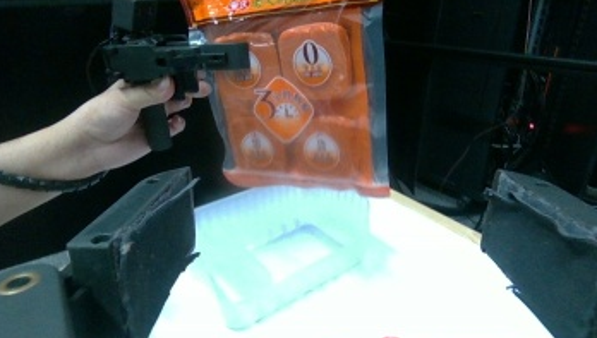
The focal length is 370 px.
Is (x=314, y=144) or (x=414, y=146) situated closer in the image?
(x=314, y=144)

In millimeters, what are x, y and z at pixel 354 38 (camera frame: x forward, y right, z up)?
(296, 44, 104)

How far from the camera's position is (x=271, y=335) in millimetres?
415

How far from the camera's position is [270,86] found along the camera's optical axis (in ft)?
1.10

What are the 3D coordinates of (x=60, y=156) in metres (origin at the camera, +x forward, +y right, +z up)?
(0.350, -0.223, 0.011)

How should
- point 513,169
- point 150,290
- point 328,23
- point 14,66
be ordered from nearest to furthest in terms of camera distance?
point 150,290 < point 328,23 < point 14,66 < point 513,169

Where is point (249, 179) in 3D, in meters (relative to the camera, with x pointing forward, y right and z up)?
(0.388, -0.050, -0.011)

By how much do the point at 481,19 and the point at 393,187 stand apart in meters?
0.78

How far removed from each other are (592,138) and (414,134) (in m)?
0.70

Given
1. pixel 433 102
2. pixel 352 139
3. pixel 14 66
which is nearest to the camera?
pixel 352 139

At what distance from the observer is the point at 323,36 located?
299 millimetres

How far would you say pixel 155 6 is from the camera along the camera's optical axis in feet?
1.15

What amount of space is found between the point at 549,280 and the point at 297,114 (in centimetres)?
27.4

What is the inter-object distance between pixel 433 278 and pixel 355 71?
0.32 m

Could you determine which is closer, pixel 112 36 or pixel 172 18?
pixel 112 36

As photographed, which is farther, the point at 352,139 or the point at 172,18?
the point at 172,18

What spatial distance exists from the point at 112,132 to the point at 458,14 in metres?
1.56

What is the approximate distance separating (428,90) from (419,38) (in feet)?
0.66

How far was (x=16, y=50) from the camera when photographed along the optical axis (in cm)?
95.9

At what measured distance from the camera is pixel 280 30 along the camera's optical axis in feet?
1.03

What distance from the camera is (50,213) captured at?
50.24 inches

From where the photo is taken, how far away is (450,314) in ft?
1.42

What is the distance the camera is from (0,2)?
0.89 m
